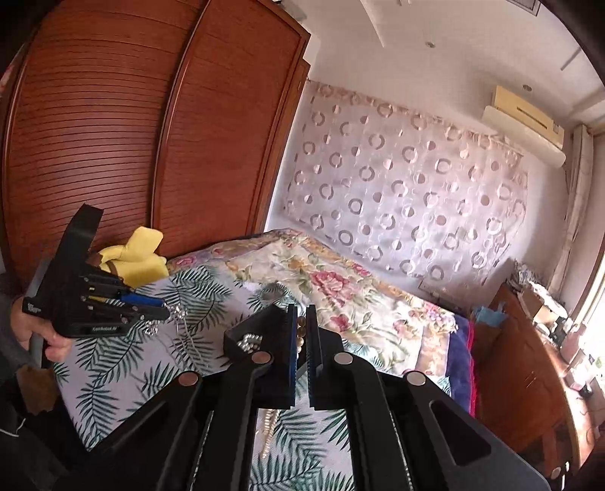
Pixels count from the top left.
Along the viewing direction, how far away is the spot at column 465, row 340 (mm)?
1021
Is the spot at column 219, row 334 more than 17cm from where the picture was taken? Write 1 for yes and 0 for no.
1
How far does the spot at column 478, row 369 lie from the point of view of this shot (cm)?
123.4
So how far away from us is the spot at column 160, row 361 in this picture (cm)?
30.3
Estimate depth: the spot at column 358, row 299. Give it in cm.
119.3
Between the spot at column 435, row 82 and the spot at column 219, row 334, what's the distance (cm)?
241.5
